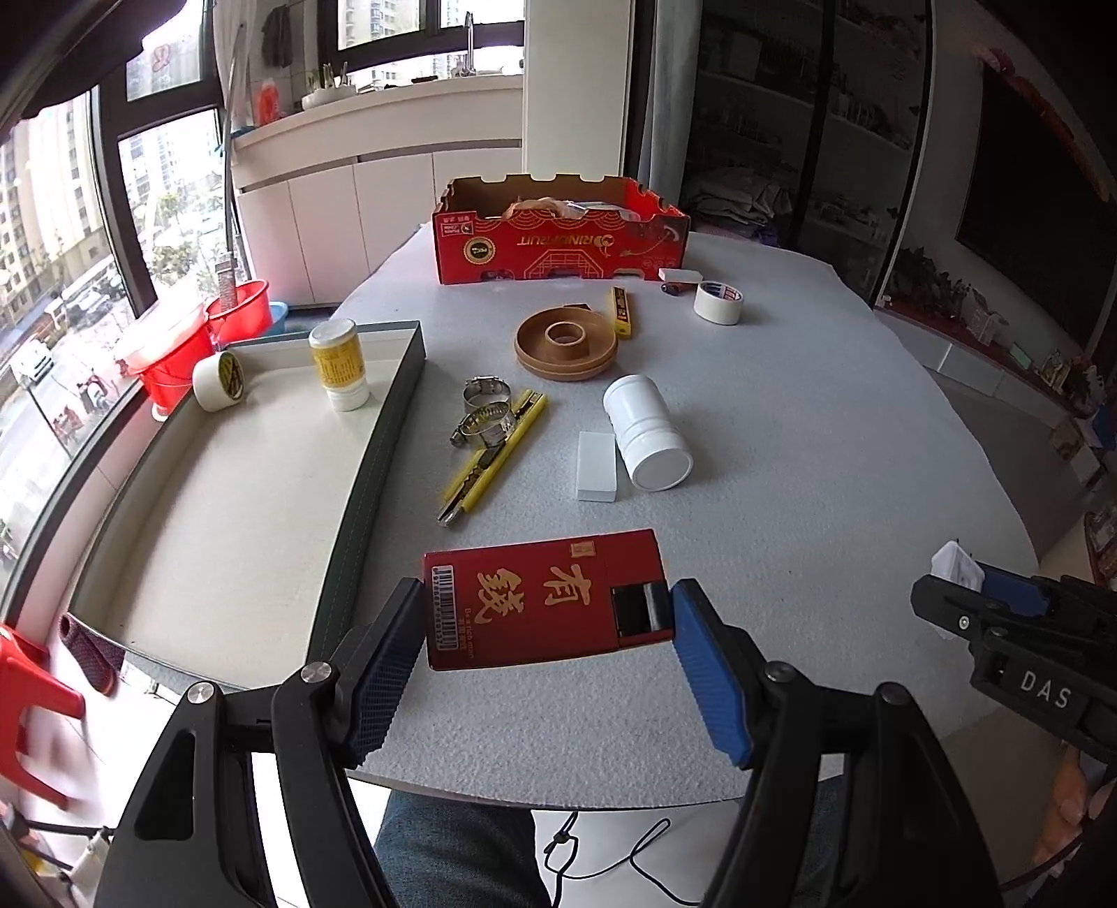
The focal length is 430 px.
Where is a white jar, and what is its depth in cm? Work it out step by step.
Position in the image: (657, 458)
Endpoints: (618, 444), (670, 422)
Size in the image = sqrt((670 - 618)^2 + (444 - 422)^2) = 56 px
Actual size: about 3.3 cm
Depth = focal length * actual size / size in the image = 430 * 3.3 / 56 = 25.3 cm
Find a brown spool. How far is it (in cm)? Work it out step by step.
Position in the image: (567, 341)
Endpoints: (514, 343), (617, 343)
Size in the image = 617 - 514 = 103 px
Actual size: about 8.3 cm
Depth = focal length * actual size / size in the image = 430 * 8.3 / 103 = 34.7 cm
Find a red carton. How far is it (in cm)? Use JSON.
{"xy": [479, 244], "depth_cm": 41.7}
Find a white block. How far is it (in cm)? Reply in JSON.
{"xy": [595, 445], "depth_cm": 26.8}
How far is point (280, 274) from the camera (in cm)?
133.8
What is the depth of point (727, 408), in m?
0.314
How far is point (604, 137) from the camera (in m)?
0.833
